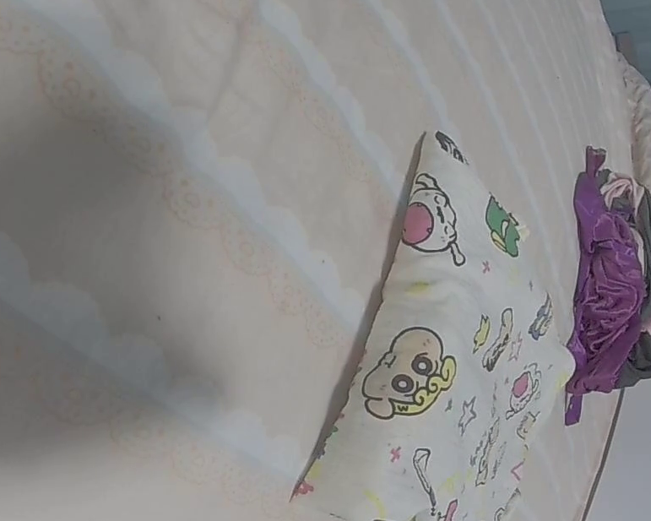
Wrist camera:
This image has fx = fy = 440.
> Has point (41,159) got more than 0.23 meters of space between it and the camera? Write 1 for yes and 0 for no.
0
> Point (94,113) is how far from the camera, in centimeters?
12 centimeters
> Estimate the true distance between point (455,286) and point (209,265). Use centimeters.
12 centimeters
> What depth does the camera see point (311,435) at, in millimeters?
194 millimeters
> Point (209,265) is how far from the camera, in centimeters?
15 centimeters
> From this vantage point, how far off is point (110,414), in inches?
5 inches
